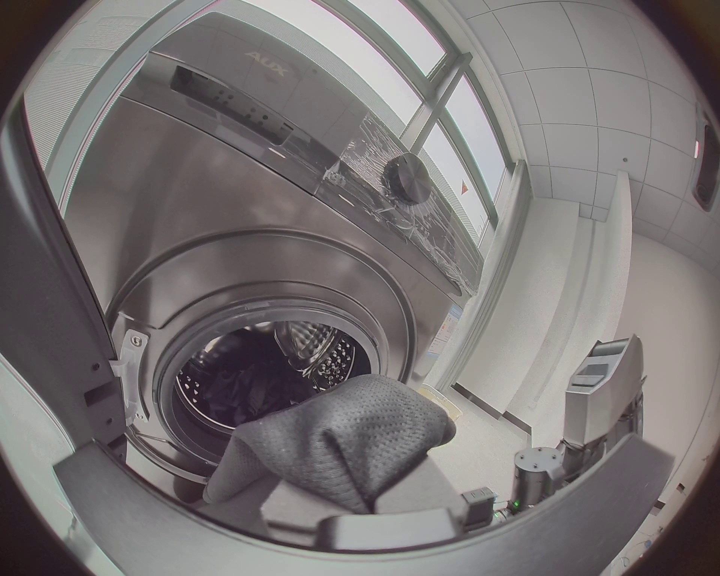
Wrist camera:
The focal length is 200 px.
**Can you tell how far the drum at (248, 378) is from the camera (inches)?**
About 13.7 in.

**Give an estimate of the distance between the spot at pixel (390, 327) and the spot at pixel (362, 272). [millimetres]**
About 104 mm.

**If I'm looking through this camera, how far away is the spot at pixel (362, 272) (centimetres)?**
About 21.9 cm.

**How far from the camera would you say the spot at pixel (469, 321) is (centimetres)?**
About 173.9 cm.

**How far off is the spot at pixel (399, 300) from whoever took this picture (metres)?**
About 0.263 m.

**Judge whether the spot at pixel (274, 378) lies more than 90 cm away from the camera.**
No.

